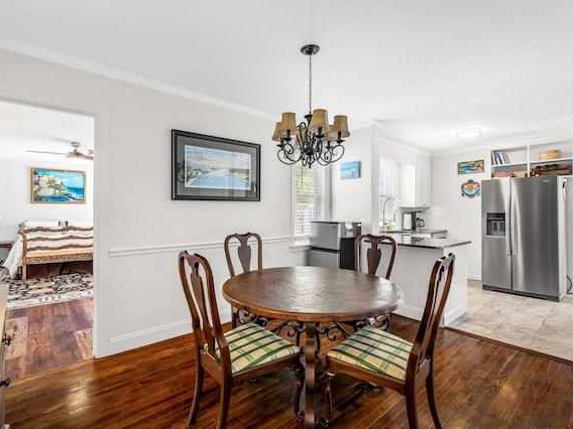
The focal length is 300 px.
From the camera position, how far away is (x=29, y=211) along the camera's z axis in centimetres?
658

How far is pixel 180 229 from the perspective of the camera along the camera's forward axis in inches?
118

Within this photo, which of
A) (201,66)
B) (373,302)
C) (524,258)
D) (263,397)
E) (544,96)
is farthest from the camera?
(524,258)

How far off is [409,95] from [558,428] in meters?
2.81

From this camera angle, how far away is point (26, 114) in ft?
12.3

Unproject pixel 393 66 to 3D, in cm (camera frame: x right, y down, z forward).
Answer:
(88, -121, 251)

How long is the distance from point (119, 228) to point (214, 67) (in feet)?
5.20

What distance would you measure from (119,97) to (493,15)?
2792 mm

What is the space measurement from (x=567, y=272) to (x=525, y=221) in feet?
3.51

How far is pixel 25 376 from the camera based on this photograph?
2.20 metres

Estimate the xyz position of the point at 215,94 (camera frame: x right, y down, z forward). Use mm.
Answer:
(-720, -1217, 3052)

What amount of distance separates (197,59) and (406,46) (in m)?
1.57

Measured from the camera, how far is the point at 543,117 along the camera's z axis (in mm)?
3874

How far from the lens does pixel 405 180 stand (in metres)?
5.44

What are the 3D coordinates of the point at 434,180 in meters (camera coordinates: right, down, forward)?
(2.89, -0.66, 6.01)

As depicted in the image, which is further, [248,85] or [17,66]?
[248,85]

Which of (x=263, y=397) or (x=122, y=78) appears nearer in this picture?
(x=263, y=397)

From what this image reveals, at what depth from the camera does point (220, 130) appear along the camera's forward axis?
327cm

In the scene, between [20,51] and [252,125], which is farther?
[252,125]

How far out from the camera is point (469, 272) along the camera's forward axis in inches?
219

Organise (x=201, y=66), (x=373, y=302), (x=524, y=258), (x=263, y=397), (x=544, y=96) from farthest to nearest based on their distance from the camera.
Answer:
(x=524, y=258), (x=544, y=96), (x=201, y=66), (x=263, y=397), (x=373, y=302)

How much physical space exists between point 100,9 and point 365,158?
3.19 meters

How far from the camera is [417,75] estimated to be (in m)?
2.66
